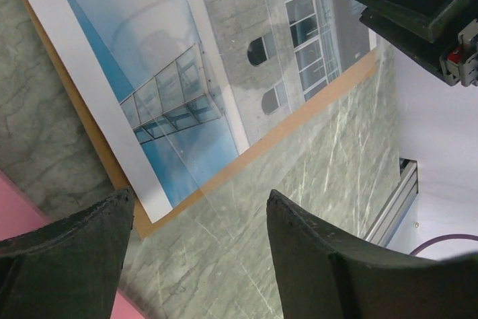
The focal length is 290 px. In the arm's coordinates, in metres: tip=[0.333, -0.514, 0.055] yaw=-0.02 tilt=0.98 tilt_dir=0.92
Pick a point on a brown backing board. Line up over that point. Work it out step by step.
Brown backing board: pixel (364, 68)
Where the gripper would land: (168, 182)
Error right in the image ≈ 0.238 m
Error up in the image ≈ 0.091 m
Image right, in the arm's axes = (cos(yaw), sin(yaw)) = (cos(-0.02), sin(-0.02)) = (1.000, -0.020)
Image up, in the arm's axes = (-sin(yaw), cos(yaw)) = (0.020, 1.000)
Move = error right * image right + error up * image up = 0.238 * (1.000, -0.020) + 0.091 * (0.020, 1.000) = (0.240, 0.086) m
Goal = tip + move = (0.333, -0.514) + (0.240, 0.086) = (0.573, -0.428) m
Distance to move = sqrt(0.240^2 + 0.086^2) = 0.255 m
Lined up to begin with (within 0.02 m)? 0.255 >= 0.02, so no
